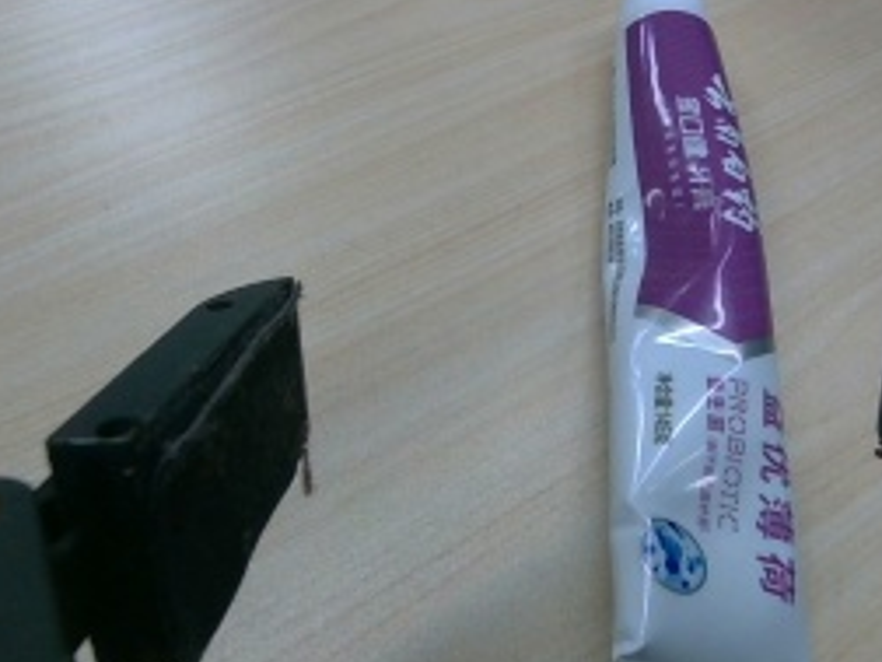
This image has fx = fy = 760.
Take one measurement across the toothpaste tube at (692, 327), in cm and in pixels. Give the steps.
Actual size ≈ 3.4 cm
Edges: (607, 328), (768, 327)
Size in pixels = √((768 - 607)² + (328 - 327)²) = 161 px
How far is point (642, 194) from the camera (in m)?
0.185
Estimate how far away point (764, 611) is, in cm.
12.7
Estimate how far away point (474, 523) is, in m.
0.152
